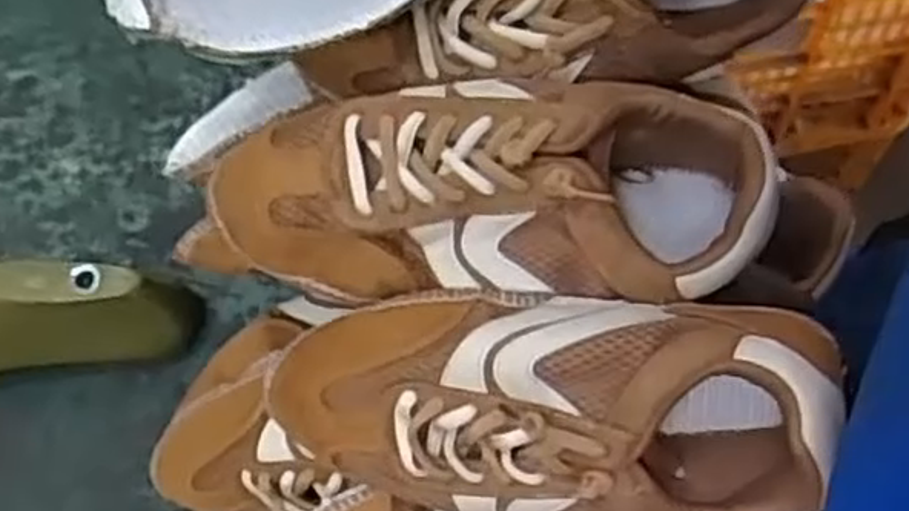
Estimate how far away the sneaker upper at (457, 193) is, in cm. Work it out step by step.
Opposite edges: (206, 193), (778, 193)
Physical size ≈ 23.0 cm
Apparent size = 778 − 206 = 572 px
Focal length ≈ 1080 px
Distance from the camera = focal length × physical size ÷ apparent size = 1080 × 23.0 ÷ 572 = 43.4 cm
